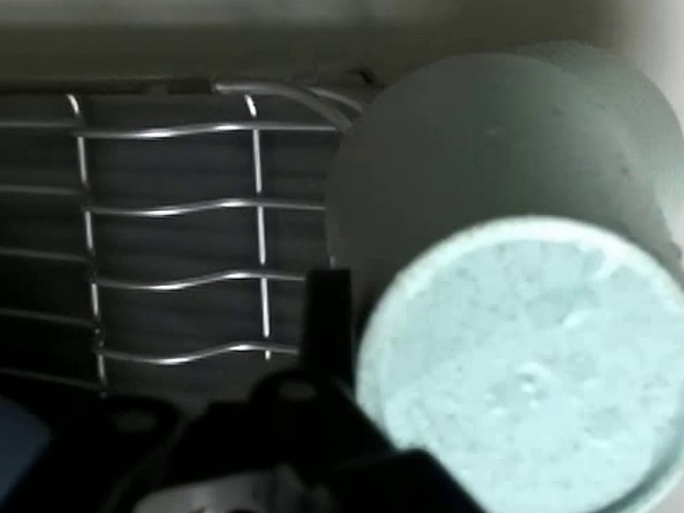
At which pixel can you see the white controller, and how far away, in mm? Not in view
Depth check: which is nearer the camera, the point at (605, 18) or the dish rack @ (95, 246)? The point at (605, 18)
